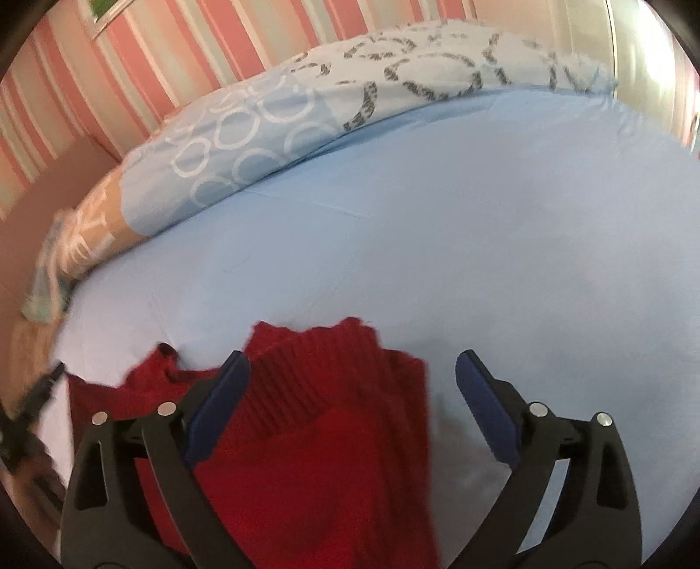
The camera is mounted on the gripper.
true distance the spot at pixel (249, 61) to the spot at pixel (232, 286) - 1275 millimetres.
true distance the spot at pixel (473, 173) to the spot at pixel (394, 49) - 365 millimetres.
true distance the spot at pixel (173, 189) to the spot at pixel (456, 111) - 527 millimetres.
nearer the camera, the spot at pixel (394, 49) or the spot at pixel (473, 173) - The spot at pixel (473, 173).
depth reading for the spot at pixel (173, 329) - 283 millimetres.
farther from viewpoint the spot at pixel (456, 111) vs the spot at pixel (249, 61) - The spot at pixel (249, 61).
lens-to-spot at pixel (232, 286) distance - 289 millimetres.
the spot at pixel (173, 189) distance from lens - 414 millimetres.
